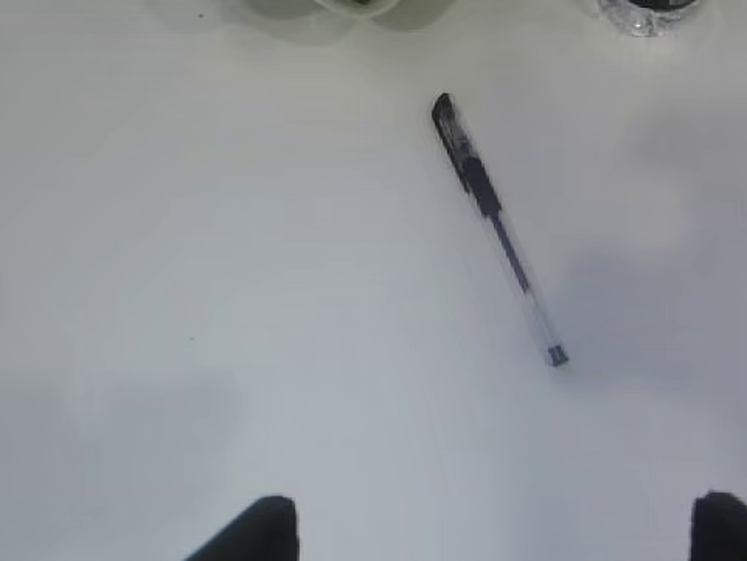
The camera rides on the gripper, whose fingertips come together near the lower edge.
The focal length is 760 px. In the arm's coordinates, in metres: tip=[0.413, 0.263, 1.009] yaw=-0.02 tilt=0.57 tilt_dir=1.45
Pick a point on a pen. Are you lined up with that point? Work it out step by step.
Pen: pixel (466, 162)
Spot straight below the gripper: (456, 519)
Offset right in the image: about 0.003 m
Offset up in the image: about 0.175 m
Image right, in the arm's axes = (cos(yaw), sin(yaw)) = (cos(-0.02), sin(-0.02)) = (1.000, -0.020)
Image up, in the arm's axes = (-sin(yaw), cos(yaw)) = (0.020, 1.000)
Move = offset right * image right + offset up * image up = 0.003 * (1.000, -0.020) + 0.175 * (0.020, 1.000) = (0.006, 0.175) m
Goal = tip + move = (0.413, 0.263) + (0.006, 0.175) = (0.419, 0.438) m
Length of the move = sqrt(0.006^2 + 0.175^2) = 0.175 m
Lined up (within 0.02 m)? 0.175 >= 0.02, so no
